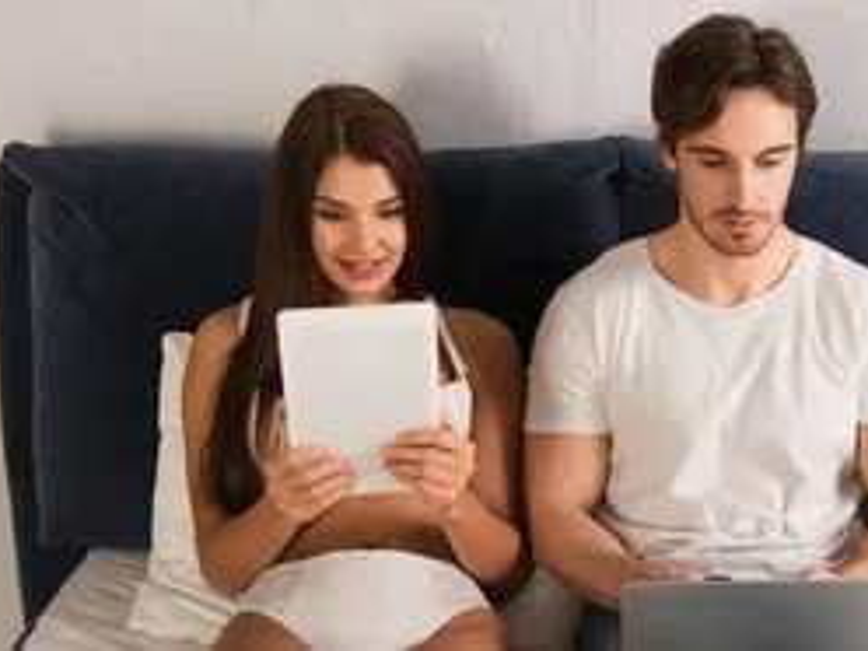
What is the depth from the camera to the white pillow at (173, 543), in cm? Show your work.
Opposite edges: (191, 333), (151, 637)
True size parallel to the image plane ≈ 31.1 cm
Size in pixels = √((191 - 151)² + (637 - 333)²) = 307 px
Focal length ≈ 1740 px
Distance from the camera = focal length · true size / size in pixels = 1740 · 31.1 / 307 = 176.3 cm
